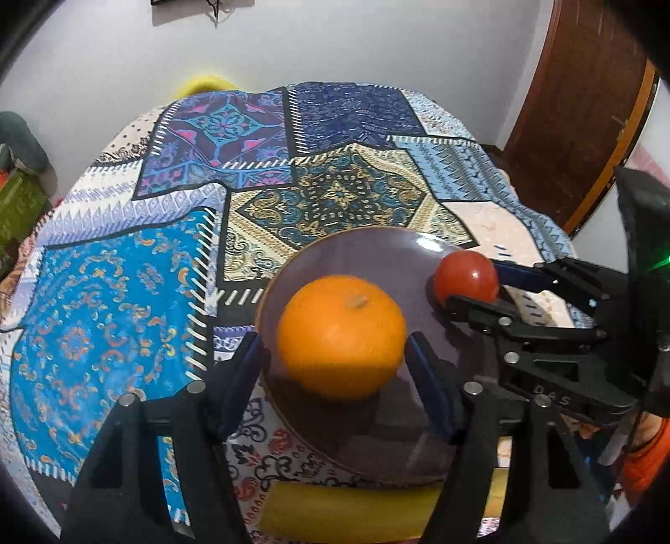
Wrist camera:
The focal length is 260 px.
In this photo, of pixel x=278, y=276 and the dark purple plate at x=347, y=251, the one closer to the camera is pixel x=278, y=276.
Relative to the camera, the orange at x=341, y=336 sits at a depth of 10.0 cm.
The 3D distance between pixel x=278, y=276 and the dark purple plate at x=347, y=251 comes to 5.8 cm.
Between pixel x=490, y=356 and pixel x=271, y=216, the greater distance from the camera belongs to pixel x=271, y=216.
The distance separating the orange at x=341, y=336 and pixel x=490, y=356 is roughly 12.8 cm.
From the camera's viewpoint, the closer of pixel x=273, y=421 and pixel x=492, y=230 is pixel x=273, y=421.
As for pixel x=403, y=76 and pixel x=447, y=290, the farther away is pixel x=403, y=76.
